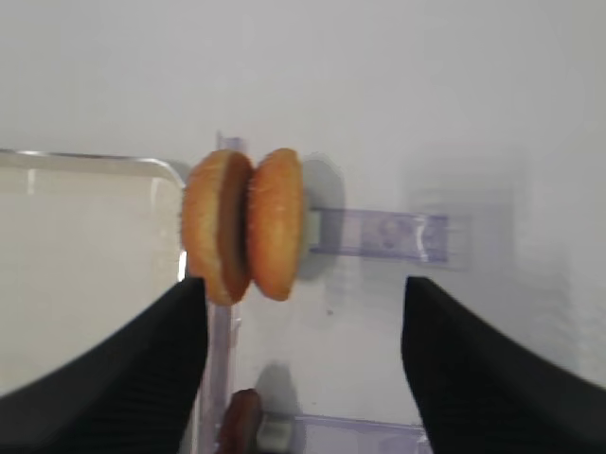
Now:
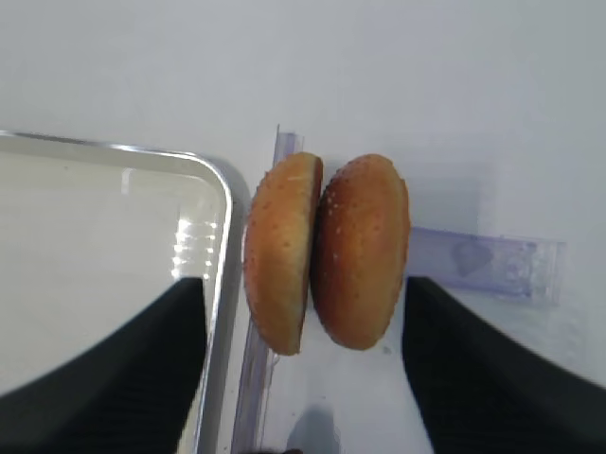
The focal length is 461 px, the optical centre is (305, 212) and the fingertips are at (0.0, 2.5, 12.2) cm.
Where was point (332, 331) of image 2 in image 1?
[258, 285]
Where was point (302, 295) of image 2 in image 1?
[218, 252]
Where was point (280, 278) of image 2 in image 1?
[199, 239]
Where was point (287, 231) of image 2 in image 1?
[202, 205]
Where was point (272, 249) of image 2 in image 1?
[192, 219]
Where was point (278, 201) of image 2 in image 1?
[197, 184]
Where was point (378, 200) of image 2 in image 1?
[278, 181]
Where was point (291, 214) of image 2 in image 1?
[205, 193]
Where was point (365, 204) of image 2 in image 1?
[269, 185]
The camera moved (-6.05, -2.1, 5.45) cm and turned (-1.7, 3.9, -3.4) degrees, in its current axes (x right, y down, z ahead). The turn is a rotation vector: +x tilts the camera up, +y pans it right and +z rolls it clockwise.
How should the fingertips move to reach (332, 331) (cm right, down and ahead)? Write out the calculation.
In image 1: (258, 285)
Lens distortion: small
Without the rotation = (258, 285) rotated by (1.7, -3.9, 3.4) degrees = (222, 268)
Shift in x = 222 - 332 = -110 px
Pixels from centre = 222 - 305 = -83 px
Depth = (focal length * move right - pixels from centre * move ahead) / shift = (461 * (-6.05) - (-83) * 5.45) / (-110) = (-2789.05 - (-452.35)) / (-110) = -2336.7 / (-110) = 21.2 cm
Right of the camera = (x - centre x) * depth / focal length = (332 - 305) * 21.2 / 461 = 1.2 cm
Down from the camera = (y - centre y) * depth / focal length = (331 - 212) * 21.2 / 461 = 5.5 cm
Offset = (right, down, depth) - fingertips = (1.2, 5.5, 21.2) - (0.0, 2.5, 12.2) = (1.2, 3.0, 9.0) cm
If I closed now, would that point be between the fingertips? no
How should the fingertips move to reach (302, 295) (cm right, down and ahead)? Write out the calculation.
In image 1: (218, 252)
Lens distortion: small
Without the rotation = (218, 252) rotated by (1.7, -3.9, 3.4) degrees = (183, 233)
Shift in x = 183 - 302 = -119 px
Pixels from centre = 183 - 305 = -122 px
Depth = (focal length * move right - pixels from centre * move ahead) / shift = (461 * (-6.05) - (-122) * 5.45) / (-119) = (-2789.05 - (-664.9)) / (-119) = -2124.15 / (-119) = 17.9 cm
Right of the camera = (x - centre x) * depth / focal length = (302 - 305) * 17.9 / 461 = -0.1 cm
Down from the camera = (y - centre y) * depth / focal length = (295 - 212) * 17.9 / 461 = 3.2 cm
Offset = (right, down, depth) - fingertips = (-0.1, 3.2, 17.9) - (0.0, 2.5, 12.2) = (-0.1, 0.7, 5.7) cm
If I closed now, would that point be between the fingertips? no
